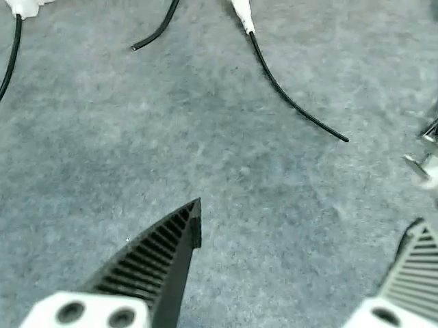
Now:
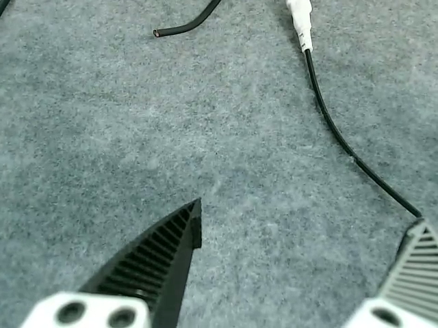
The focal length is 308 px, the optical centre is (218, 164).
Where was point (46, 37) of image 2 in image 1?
[52, 66]
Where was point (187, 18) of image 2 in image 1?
[154, 26]
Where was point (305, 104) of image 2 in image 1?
[256, 76]
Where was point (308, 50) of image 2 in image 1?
[251, 32]
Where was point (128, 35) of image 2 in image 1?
[112, 50]
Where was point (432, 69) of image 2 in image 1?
[352, 24]
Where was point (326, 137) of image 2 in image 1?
[275, 97]
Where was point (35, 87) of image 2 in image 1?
[55, 106]
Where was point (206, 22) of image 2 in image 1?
[170, 25]
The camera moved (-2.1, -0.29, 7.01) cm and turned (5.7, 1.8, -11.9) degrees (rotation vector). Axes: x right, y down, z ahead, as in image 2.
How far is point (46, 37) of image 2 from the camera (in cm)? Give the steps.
In image 1: (52, 66)
Lens distortion: small
Corrected for the turn = (52, 66) rotated by (-5.7, -1.8, 11.9) degrees = (65, 65)
Parallax in y = 65 − 37 = 28 px
Pixels from centre = 65 − 164 = -99 px
Depth = (focal length × move down − pixels from centre × move ahead) ÷ parallax = (308 × (-0.29) − (-99) × 7.01) ÷ 28 = (-89.32 − (-693.99)) ÷ 28 = 604.67 ÷ 28 = 21.6 cm
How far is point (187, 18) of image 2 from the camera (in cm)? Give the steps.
In image 1: (154, 26)
Lens distortion: small
Corrected for the turn = (154, 26) rotated by (-5.7, -1.8, 11.9) degrees = (172, 50)
Parallax in y = 50 − 18 = 32 px
Pixels from centre = 50 − 164 = -114 px
Depth = (focal length × move down − pixels from centre × move ahead) ÷ parallax = (308 × (-0.29) − (-114) × 7.01) ÷ 32 = (-89.32 − (-799.14)) ÷ 32 = 709.82 ÷ 32 = 22.2 cm
